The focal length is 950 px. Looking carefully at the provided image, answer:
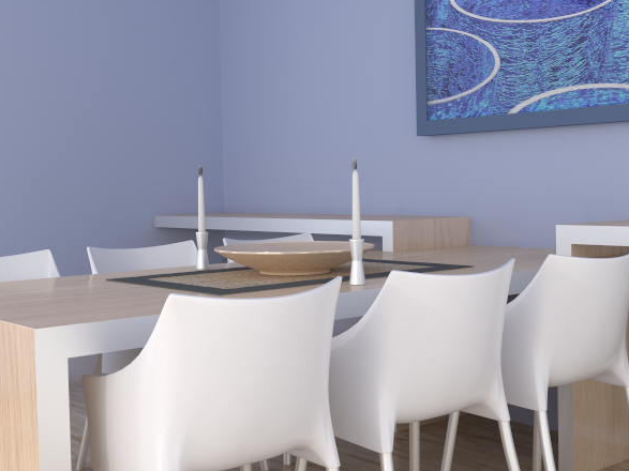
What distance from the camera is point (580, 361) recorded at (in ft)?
8.76

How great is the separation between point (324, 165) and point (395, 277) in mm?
2616

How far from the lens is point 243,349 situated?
186 cm

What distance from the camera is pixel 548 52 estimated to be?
11.9ft

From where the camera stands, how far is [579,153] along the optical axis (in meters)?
3.62

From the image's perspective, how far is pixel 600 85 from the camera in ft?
11.3

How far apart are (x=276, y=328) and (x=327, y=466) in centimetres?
40

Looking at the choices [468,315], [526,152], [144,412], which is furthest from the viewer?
[526,152]

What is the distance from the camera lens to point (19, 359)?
6.36 feet

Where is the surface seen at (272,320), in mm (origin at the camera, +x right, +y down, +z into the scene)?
(-83, 169, 1885)

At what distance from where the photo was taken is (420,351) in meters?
2.24

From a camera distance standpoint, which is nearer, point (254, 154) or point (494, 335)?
point (494, 335)

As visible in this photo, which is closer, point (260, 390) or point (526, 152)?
point (260, 390)

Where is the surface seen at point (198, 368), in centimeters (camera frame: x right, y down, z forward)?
(-22, 26, 184)

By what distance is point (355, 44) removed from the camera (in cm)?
453

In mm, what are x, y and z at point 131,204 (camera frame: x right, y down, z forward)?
(-978, -163, 5052)

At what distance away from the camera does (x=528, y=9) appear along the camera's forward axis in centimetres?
368

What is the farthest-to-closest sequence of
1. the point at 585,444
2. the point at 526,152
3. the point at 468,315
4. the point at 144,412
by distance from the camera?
the point at 526,152, the point at 585,444, the point at 468,315, the point at 144,412

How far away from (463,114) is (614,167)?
0.70m

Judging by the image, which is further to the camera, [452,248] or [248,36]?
[248,36]

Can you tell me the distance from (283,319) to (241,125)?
11.4 ft

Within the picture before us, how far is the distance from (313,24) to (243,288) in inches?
101

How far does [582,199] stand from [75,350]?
7.51ft
